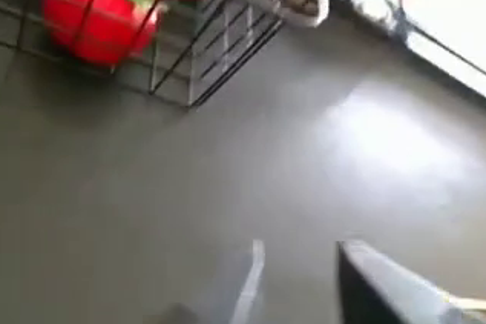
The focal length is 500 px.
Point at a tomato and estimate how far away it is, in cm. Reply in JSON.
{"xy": [117, 33], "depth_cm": 30.0}
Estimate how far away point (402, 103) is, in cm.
52.3
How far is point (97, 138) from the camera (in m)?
0.307
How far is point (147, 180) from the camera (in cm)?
31.2
